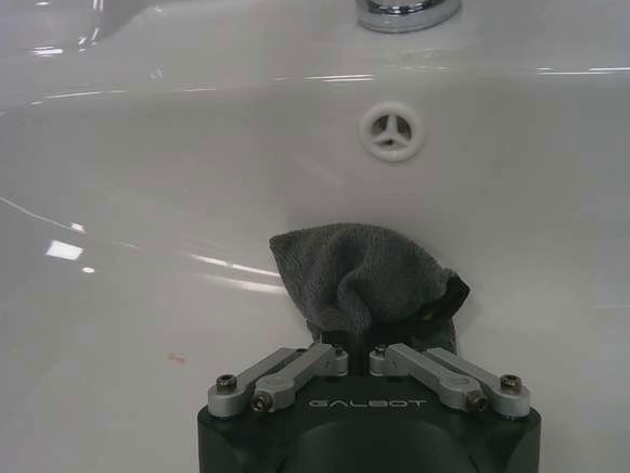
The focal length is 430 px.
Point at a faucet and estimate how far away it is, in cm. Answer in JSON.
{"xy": [407, 1], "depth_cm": 19.0}
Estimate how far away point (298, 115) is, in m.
0.196
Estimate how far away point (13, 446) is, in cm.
23.8
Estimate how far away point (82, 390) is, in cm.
24.8
